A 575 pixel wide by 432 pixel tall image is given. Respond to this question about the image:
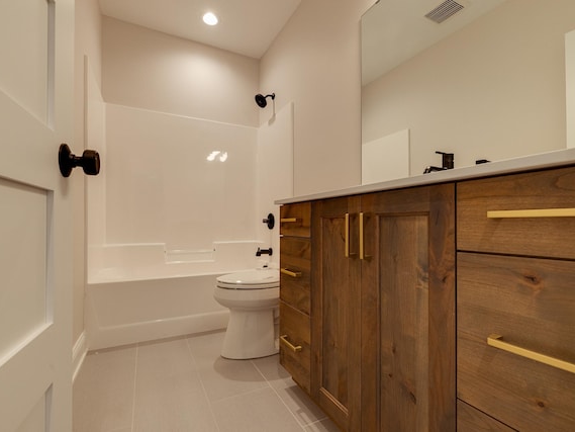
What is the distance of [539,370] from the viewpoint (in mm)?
519

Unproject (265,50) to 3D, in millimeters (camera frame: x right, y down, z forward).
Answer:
(-229, -1690, 2899)

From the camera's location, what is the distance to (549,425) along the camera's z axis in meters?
0.50

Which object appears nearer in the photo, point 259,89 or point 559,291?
point 559,291

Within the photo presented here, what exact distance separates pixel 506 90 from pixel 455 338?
0.94 metres

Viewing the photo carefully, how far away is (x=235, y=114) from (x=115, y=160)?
1.24m

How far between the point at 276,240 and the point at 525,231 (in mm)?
2105

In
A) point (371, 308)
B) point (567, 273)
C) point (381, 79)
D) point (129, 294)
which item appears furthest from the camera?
point (129, 294)

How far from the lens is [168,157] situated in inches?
105

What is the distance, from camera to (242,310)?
178 centimetres

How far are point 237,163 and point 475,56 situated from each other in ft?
7.28

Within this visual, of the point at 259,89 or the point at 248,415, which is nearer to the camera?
the point at 248,415

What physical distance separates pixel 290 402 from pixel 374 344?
73 cm

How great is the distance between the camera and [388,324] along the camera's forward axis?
2.75ft

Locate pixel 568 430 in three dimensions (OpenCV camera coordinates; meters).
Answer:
(0.47, 0.36, 0.48)

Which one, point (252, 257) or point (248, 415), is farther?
point (252, 257)

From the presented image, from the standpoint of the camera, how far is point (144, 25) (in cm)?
257

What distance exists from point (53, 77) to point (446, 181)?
862mm

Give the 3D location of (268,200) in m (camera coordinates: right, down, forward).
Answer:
(-0.19, -0.15, 2.75)

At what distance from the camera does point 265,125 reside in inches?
114

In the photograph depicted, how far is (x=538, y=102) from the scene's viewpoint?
0.97m

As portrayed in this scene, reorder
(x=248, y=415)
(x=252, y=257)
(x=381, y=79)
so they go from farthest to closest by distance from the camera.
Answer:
(x=252, y=257) → (x=381, y=79) → (x=248, y=415)

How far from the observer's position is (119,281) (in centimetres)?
199
